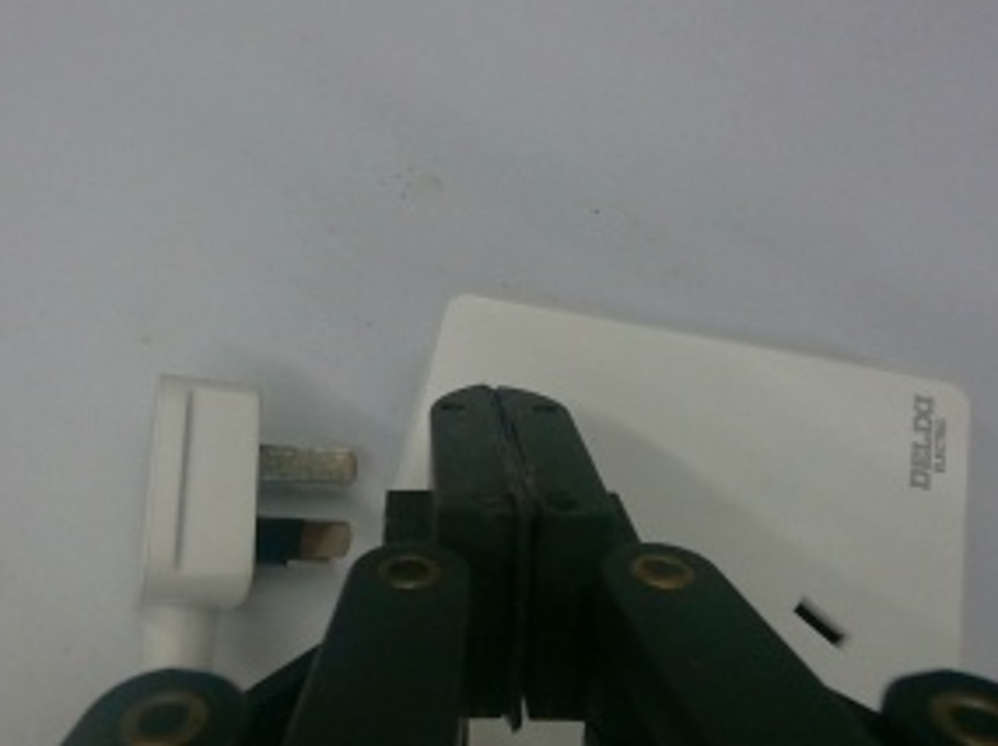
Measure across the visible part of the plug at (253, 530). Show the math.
Real size ≈ 3.3 cm
Edge pixels: (144, 520), (347, 539)
Apparent size = √((347 − 144)² + (539 − 520)²) = 204 px
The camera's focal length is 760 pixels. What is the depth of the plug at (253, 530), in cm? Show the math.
Distance = focal length × real size ÷ apparent size = 760 × 3.3 ÷ 204 = 12.3 cm
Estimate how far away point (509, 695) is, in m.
0.08
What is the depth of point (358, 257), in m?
0.16
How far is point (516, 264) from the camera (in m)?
0.16
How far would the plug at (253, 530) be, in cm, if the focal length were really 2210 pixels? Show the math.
Distance = focal length × real size ÷ apparent size = 2210 × 3.3 ÷ 204 = 35.8 cm
